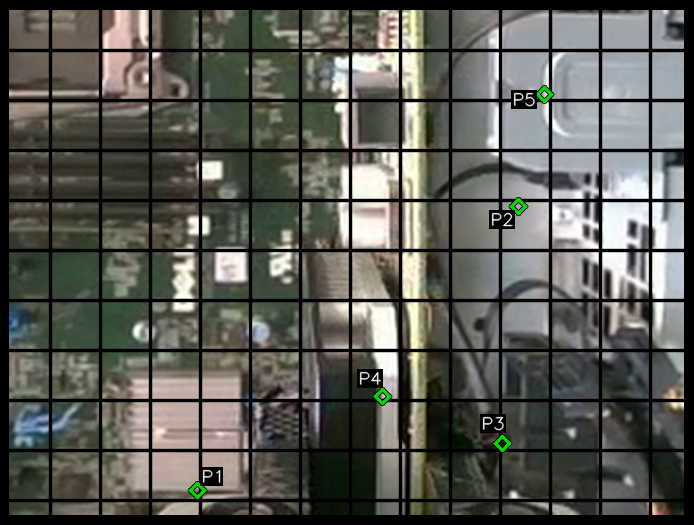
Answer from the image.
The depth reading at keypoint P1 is 0.41 m.
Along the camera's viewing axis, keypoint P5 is 0.31 m out.
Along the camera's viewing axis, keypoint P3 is 0.37 m out.
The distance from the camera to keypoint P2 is 0.41 m.
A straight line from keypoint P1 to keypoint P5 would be 0.20 m long.
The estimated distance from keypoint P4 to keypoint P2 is 0.29 m.
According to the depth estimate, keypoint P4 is 0.13 m from the camera.
